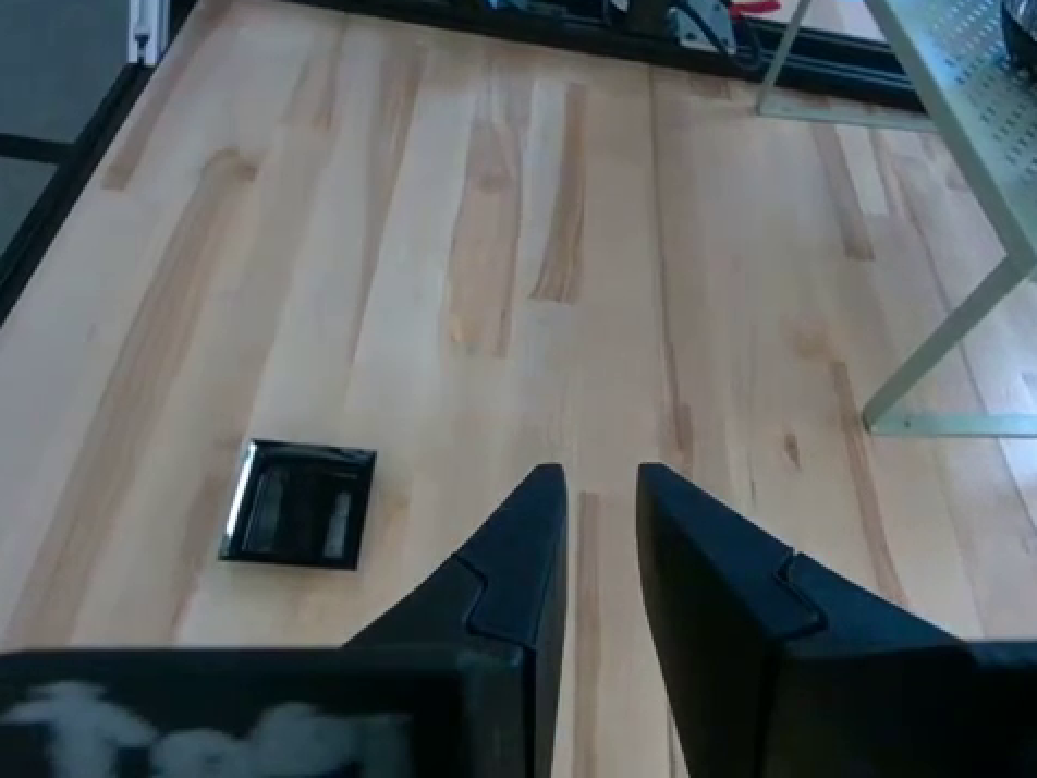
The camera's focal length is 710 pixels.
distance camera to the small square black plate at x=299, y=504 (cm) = 34.2
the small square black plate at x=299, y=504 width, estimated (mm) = 61
